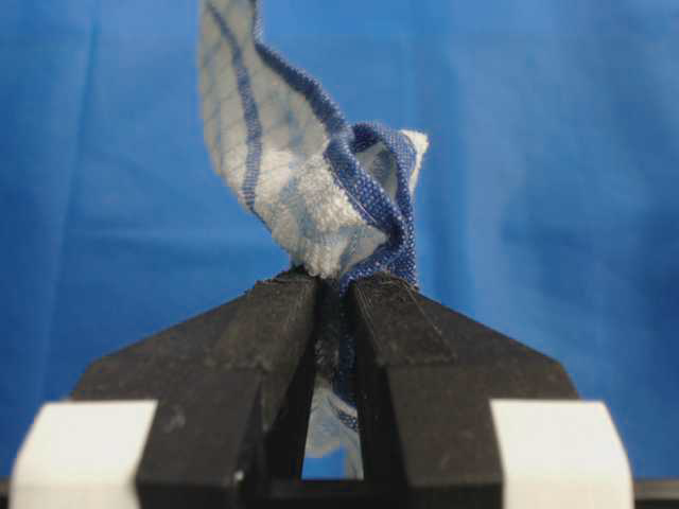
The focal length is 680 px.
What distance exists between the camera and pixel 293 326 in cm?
11.1

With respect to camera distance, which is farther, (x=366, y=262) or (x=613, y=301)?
(x=613, y=301)

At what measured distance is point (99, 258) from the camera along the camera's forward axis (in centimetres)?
52.6

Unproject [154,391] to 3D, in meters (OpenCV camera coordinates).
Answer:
(-0.023, 0.019, 0.089)

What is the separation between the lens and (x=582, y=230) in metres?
0.54

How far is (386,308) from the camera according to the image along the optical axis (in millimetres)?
118

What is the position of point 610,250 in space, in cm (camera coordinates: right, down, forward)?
(22.5, 0.1, 53.5)

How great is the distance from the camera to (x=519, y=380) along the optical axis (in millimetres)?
89

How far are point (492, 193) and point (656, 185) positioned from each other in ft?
0.45

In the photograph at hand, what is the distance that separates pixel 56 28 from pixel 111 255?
22.0 centimetres

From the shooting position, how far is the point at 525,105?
1.883ft

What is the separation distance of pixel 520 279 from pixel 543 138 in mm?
127

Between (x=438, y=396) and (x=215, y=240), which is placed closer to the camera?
(x=438, y=396)

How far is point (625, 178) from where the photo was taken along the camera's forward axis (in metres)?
0.56

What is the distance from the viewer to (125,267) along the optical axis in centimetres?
52.3

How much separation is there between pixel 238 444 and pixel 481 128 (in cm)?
51.9

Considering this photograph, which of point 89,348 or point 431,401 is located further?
point 89,348

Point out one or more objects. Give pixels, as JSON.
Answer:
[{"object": "towel", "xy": [319, 203]}]
